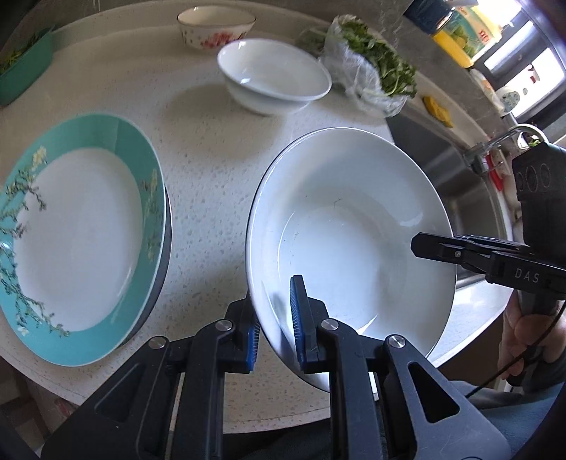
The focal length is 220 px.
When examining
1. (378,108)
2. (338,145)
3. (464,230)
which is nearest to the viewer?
(338,145)

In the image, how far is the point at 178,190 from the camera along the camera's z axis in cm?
17.6

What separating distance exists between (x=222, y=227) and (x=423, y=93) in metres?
0.611

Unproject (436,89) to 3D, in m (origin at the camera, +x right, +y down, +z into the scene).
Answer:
(0.421, -0.381, 0.392)

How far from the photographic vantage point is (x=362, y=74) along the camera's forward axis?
0.224 m

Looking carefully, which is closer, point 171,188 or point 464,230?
point 171,188

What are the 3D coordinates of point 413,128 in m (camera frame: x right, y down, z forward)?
(0.345, -0.265, 0.457)

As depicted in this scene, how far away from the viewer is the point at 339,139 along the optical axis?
13.3cm

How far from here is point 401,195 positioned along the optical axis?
0.157 m

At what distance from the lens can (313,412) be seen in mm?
166

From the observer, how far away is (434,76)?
0.353 metres

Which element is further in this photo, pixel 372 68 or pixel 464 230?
pixel 464 230

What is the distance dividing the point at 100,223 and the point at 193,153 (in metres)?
0.111

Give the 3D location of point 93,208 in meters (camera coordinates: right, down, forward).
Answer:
(-0.176, -0.020, 0.147)

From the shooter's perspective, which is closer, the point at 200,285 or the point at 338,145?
the point at 338,145

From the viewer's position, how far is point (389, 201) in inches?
6.38

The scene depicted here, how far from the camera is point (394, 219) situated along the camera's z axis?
0.164 meters

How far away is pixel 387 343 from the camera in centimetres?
6.2

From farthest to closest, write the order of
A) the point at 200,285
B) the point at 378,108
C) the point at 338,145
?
the point at 378,108 → the point at 200,285 → the point at 338,145

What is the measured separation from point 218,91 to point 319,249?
21.3 cm

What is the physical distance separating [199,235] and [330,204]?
10.8cm

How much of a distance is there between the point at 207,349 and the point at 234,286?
0.114 meters

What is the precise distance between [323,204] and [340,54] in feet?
0.753
